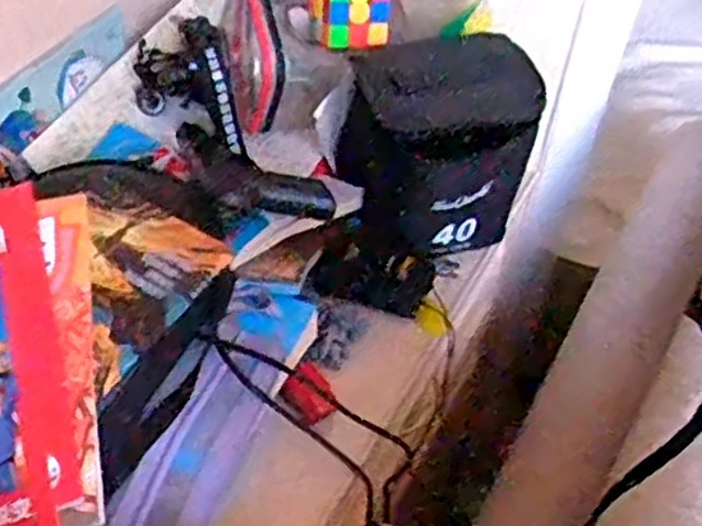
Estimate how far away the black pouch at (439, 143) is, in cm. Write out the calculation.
Edge pixels: (439, 36), (439, 255)
Real size ≈ 19.1 cm
Apparent size = 255 − 36 = 219 px
Focal length ≈ 850 px
Distance = focal length × real size ÷ apparent size = 850 × 19.1 ÷ 219 = 74.1 cm
